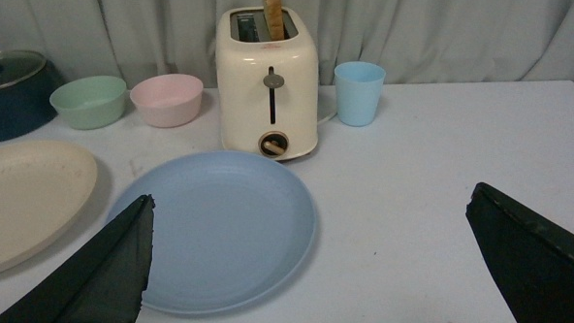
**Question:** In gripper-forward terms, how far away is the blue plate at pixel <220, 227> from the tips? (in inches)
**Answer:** 9.1 inches

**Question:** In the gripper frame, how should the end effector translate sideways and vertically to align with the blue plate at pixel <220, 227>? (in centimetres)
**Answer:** left: 5.7 centimetres / down: 25.8 centimetres

